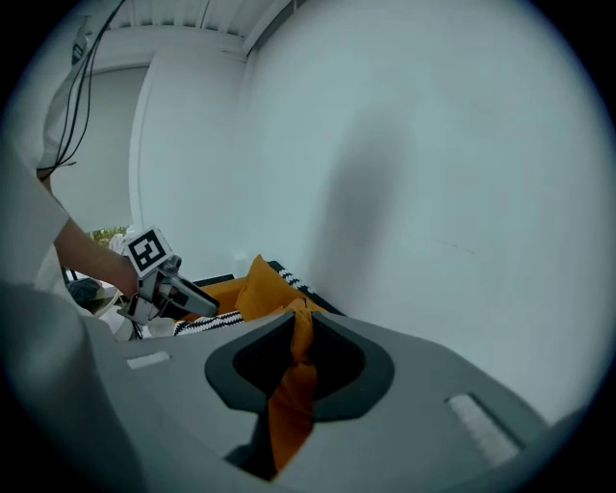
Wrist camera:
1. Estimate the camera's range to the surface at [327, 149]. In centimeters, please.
49 cm.
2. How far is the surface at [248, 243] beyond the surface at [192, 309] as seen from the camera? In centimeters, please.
101 cm.
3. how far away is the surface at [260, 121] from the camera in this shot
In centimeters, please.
89 cm.
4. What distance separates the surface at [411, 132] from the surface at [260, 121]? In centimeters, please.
109 cm.
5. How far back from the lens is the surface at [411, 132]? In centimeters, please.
27 cm.
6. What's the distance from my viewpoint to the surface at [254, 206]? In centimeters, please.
104 cm.
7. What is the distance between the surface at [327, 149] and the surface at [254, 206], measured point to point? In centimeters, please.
73 cm.
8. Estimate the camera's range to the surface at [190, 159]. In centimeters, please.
102 cm.
